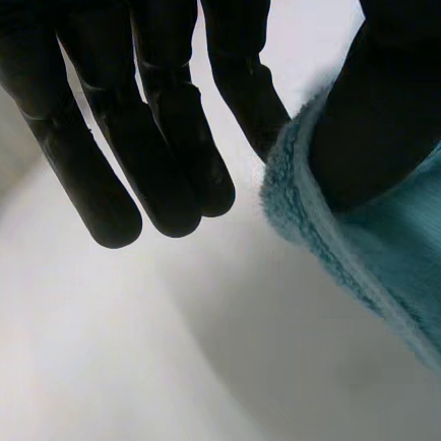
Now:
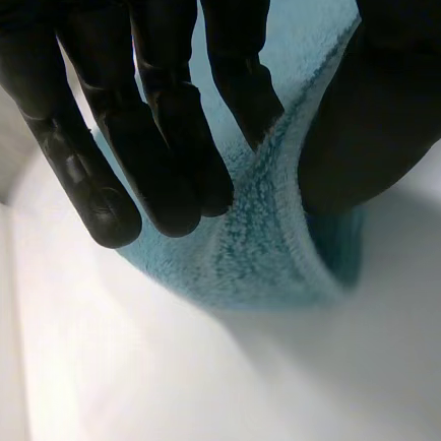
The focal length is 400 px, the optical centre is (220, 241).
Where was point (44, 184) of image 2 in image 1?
[35, 215]
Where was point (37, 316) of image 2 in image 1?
[11, 381]
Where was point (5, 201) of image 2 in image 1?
out of view
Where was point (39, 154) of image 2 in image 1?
[31, 177]
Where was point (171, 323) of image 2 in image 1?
out of view
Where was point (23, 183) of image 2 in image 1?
[10, 206]
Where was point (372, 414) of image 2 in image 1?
out of view
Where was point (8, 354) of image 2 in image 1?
out of view
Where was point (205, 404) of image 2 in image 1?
out of view
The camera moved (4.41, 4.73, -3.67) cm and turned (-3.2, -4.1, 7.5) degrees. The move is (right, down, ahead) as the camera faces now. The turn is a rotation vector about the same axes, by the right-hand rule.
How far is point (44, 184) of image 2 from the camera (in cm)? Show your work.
In image 1: (35, 215)
Lens distortion: small
Without the rotation = (35, 215) rotated by (3.2, 4.1, -7.5) degrees = (65, 216)
Shift in y = 216 − 184 = 32 px
Pixels from centre = 216 − 241 = -25 px
Depth = (focal length × move down − pixels from centre × move ahead) ÷ shift = (400 × 4.73 − (-25) × (-3.67)) ÷ 32 = (1892 − 91.75) ÷ 32 = 1800.25 ÷ 32 = 56.3 cm
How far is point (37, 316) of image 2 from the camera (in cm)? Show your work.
In image 1: (11, 381)
Lens distortion: small
Without the rotation = (11, 381) rotated by (3.2, 4.1, -7.5) degrees = (67, 375)
Shift in y = 375 − 316 = 59 px
Pixels from centre = 375 − 241 = 134 px
Depth = (focal length × move down − pixels from centre × move ahead) ÷ shift = (400 × 4.73 − 134 × (-3.67)) ÷ 59 = (1892 − (-491.78)) ÷ 59 = 2383.78 ÷ 59 = 40.4 cm
